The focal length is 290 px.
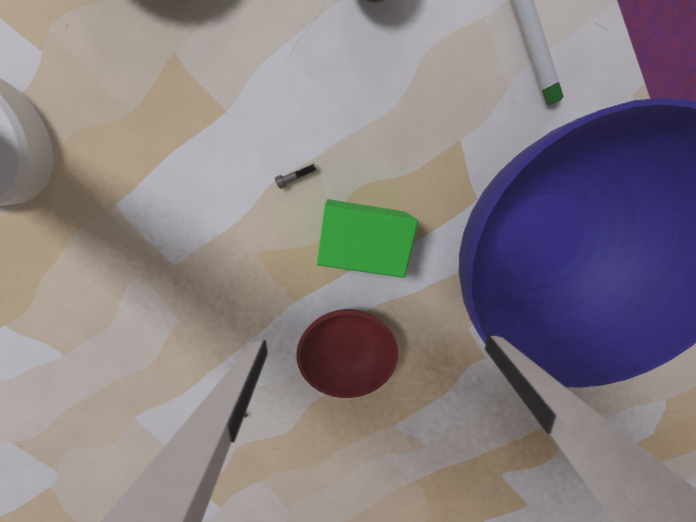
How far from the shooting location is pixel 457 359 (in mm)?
270

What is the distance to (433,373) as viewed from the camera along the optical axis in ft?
0.90

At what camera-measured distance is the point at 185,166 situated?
21.4 cm

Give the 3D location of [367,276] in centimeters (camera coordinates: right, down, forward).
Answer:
(1.6, 1.3, 24.3)

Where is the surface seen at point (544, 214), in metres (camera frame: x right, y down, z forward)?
(0.153, -0.036, 0.227)

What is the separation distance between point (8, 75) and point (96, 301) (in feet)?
0.54

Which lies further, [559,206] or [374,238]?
[559,206]

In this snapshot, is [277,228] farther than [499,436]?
No

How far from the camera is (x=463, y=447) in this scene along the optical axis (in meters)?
0.30

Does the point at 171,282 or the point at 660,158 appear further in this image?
the point at 171,282

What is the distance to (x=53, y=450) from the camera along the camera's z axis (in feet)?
0.95

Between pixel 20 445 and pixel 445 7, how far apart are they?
0.53 m

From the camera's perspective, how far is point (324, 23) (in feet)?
0.62

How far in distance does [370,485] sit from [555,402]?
32.9 cm

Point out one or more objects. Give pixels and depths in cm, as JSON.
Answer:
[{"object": "bolt", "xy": [294, 175], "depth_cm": 21.0}, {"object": "pen", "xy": [538, 50], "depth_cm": 18.9}, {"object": "bowl", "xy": [347, 353], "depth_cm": 26.1}, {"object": "block", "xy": [365, 238], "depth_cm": 18.9}]

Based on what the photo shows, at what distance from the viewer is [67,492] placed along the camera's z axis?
30.8cm

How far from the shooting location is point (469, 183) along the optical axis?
0.730 feet

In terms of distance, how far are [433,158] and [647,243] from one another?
169 millimetres
